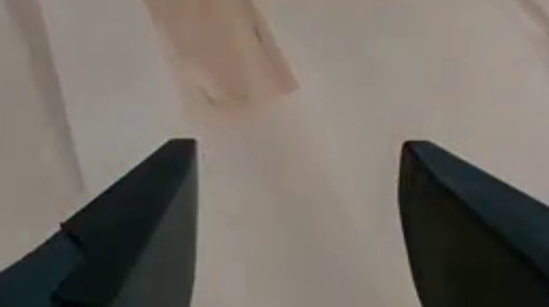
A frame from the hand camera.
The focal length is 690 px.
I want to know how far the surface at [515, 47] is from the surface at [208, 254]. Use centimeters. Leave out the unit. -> 14.2
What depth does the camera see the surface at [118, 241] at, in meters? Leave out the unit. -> 0.072
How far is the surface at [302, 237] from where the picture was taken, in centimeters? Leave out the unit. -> 23.5
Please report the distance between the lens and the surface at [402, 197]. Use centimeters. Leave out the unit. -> 10.9
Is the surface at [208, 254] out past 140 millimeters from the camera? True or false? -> True.
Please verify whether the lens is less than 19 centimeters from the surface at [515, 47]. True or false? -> False.
